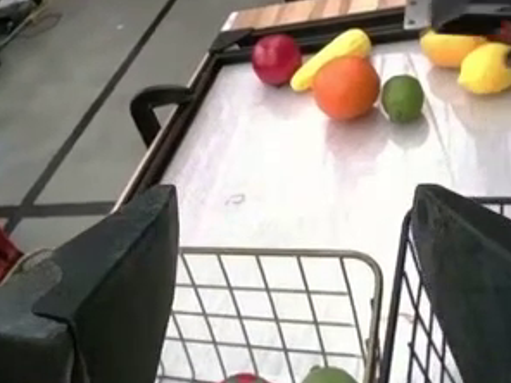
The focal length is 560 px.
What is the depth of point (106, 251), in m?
0.075
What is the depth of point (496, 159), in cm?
53.8
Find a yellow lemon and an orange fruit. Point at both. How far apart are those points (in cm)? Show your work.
Yellow lemon: pixel (485, 76), depth ≈ 59.5 cm
Orange fruit: pixel (347, 81), depth ≈ 61.9 cm
Gap across the image ≈ 14.4 cm
Depth gap = 61.9 - 59.5 = 2.4 cm
Distance = sqrt(gap across the image^2 + depth gap^2) = sqrt(14.4^2 + 2.4^2) = 14.6 cm
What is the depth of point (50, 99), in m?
3.079
